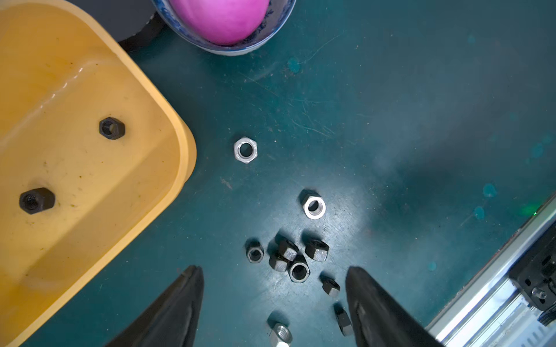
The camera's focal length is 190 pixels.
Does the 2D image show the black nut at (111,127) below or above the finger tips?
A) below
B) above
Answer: B
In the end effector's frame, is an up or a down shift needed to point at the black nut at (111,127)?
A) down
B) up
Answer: B
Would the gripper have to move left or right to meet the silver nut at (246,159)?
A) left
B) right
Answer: A
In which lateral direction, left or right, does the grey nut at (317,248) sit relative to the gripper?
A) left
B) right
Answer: B
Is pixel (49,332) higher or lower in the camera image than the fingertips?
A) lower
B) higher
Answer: A
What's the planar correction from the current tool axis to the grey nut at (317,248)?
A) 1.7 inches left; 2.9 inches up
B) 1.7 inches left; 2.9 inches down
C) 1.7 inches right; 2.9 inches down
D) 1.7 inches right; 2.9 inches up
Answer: C
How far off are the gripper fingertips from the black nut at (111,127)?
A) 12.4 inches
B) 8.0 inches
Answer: B
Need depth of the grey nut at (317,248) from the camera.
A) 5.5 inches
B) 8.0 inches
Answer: B
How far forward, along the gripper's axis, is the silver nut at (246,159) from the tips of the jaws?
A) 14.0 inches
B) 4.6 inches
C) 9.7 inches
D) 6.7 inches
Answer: B
